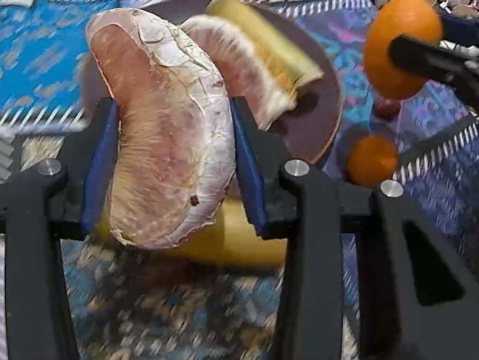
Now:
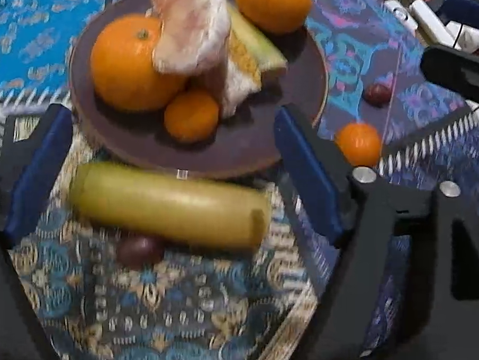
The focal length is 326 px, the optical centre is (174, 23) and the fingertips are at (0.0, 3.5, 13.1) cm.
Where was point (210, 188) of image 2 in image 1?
[237, 206]
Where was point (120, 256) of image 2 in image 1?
[144, 279]
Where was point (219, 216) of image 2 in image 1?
[248, 234]
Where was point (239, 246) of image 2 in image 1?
[267, 263]
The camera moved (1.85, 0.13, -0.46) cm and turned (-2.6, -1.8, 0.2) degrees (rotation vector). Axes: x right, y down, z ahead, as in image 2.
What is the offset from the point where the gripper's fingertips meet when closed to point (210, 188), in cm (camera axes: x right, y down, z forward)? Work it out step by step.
In image 1: (237, 206)
Lens distortion: too large to triangulate
Depth ≈ 15.5 cm
Right of the camera ≈ 1.9 cm
Down from the camera ≈ 8.6 cm
Offset = (right, down, depth) - fingertips = (1.9, 8.6, 15.5) - (0.0, 3.5, 13.1) = (1.9, 5.1, 2.4) cm
Would the fingertips close on that exact spot? no
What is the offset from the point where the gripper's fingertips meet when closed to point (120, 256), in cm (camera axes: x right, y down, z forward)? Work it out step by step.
In image 1: (144, 279)
Lens distortion: too large to triangulate
Depth ≈ 14.3 cm
Right of the camera ≈ -2.9 cm
Down from the camera ≈ 12.7 cm
Offset = (right, down, depth) - fingertips = (-2.9, 12.7, 14.3) - (0.0, 3.5, 13.1) = (-2.9, 9.2, 1.2) cm
Would the fingertips close on that exact spot? no
